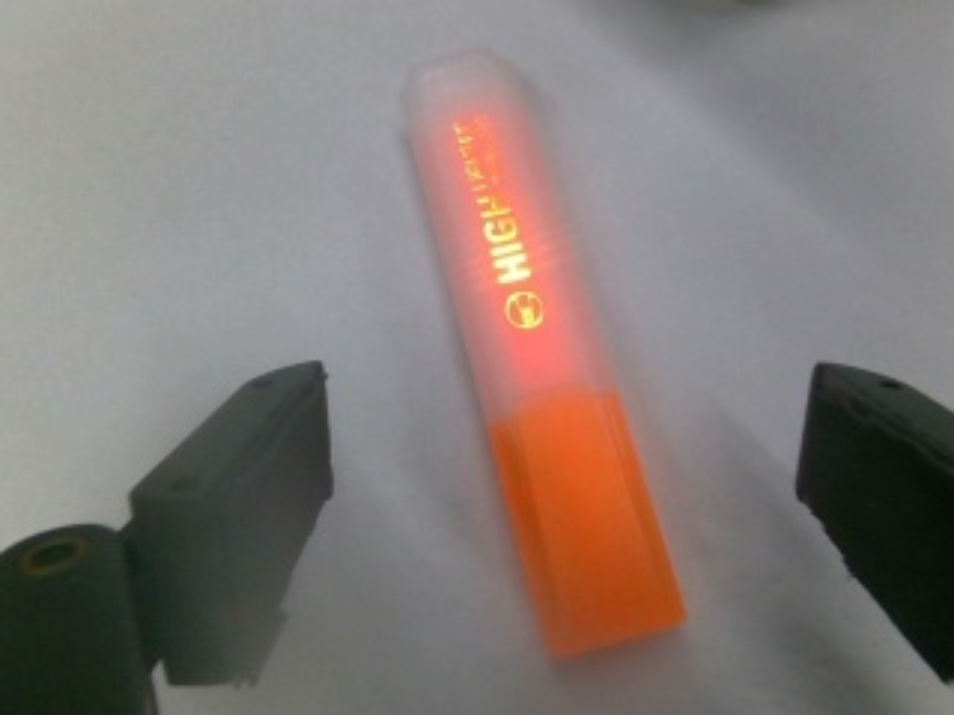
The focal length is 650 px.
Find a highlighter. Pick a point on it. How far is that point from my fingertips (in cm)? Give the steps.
Where the fingertips would meet: pixel (557, 394), depth ~ 11.2 cm
Highlighter: pixel (600, 579), depth ~ 10.3 cm
Ahead = object depth - fingertip depth = 10.3 - 11.2 = -0.9 cm
Right of the fingertips ~ 0.6 cm
Down from the fingertips ~ 2.9 cm
Straight-line distance = sqrt(ahead**2 + right**2 + down**2) = sqrt((-0.9)**2 + 0.6**2 + 2.9**2) = 3.1 cm
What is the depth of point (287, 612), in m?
0.118
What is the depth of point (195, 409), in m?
0.131
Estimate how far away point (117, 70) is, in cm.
16.0
